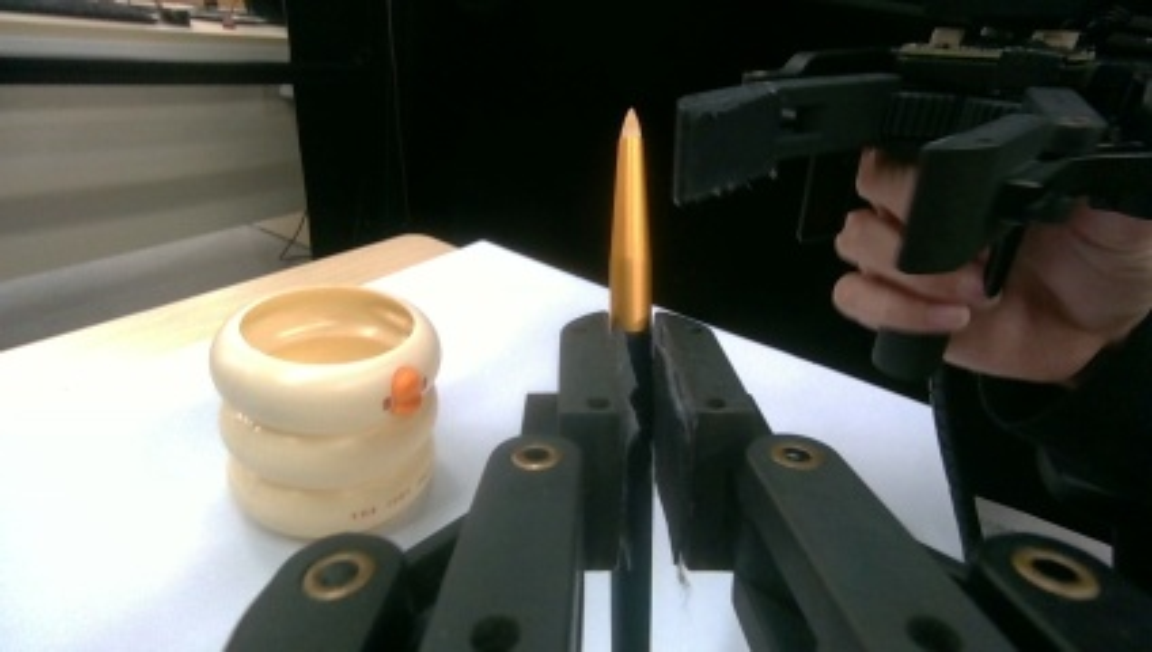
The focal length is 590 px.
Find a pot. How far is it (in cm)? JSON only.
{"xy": [327, 408], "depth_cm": 24.4}
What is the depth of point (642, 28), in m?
1.02
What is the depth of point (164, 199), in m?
1.41
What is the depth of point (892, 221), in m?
0.21
